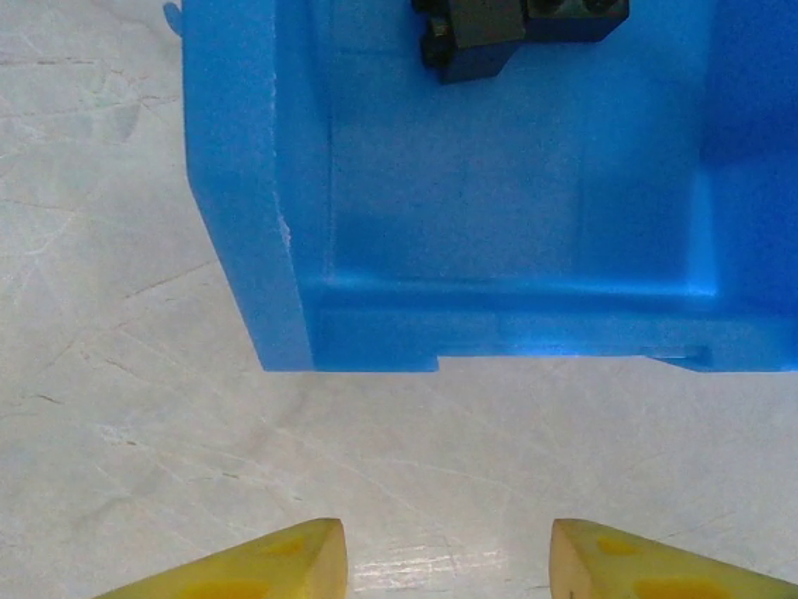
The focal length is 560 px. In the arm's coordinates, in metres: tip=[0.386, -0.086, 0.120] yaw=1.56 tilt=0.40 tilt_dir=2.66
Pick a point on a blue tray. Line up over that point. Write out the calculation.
Blue tray: at (268, 212)
Going straight down, the gripper lands at: (391, 414)
Error right in the picture: about -0.026 m
Error up in the picture: about 0.054 m
Picture right, in the arm's axes = (cos(yaw), sin(yaw)) = (cos(1.56), sin(1.56)) = (0.011, 1.000)
Picture up, in the arm's axes = (-sin(yaw), cos(yaw)) = (-1.000, 0.011)
Move = error right * picture right + error up * picture up = -0.026 * (0.011, 1.000) + 0.054 * (-1.000, 0.011) = (-0.054, -0.025) m
Goal = tip + move = (0.386, -0.086) + (-0.054, -0.025) = (0.332, -0.111) m
Distance to move = sqrt((-0.054)^2 + (-0.025)^2) = 0.060 m
Lined up before the move (within 0.02 m)? 0.060 >= 0.02, so no
